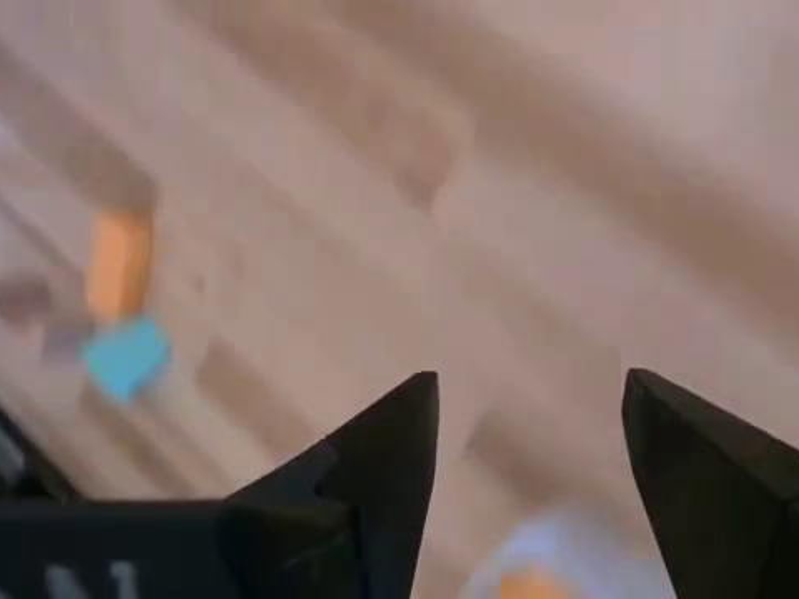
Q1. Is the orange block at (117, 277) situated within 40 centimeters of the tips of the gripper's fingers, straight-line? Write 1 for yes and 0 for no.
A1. 1

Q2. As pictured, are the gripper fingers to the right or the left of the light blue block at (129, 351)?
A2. right

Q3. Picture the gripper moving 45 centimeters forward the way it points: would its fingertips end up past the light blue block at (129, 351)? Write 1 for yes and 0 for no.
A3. 1

